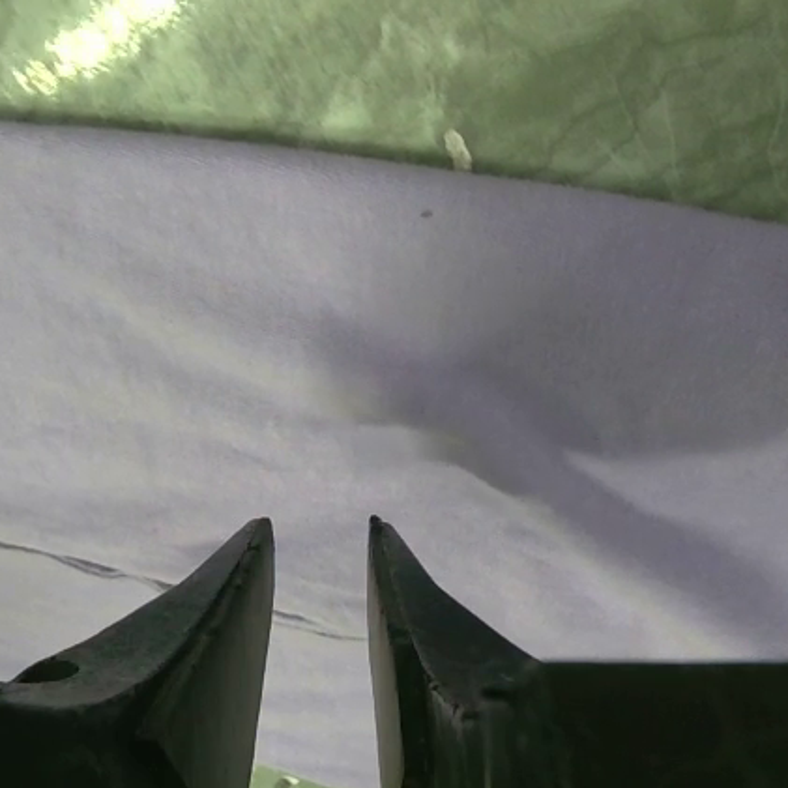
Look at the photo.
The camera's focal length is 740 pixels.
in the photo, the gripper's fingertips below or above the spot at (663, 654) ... above
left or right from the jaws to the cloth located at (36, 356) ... left
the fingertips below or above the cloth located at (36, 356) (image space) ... below
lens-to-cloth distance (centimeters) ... 17.8
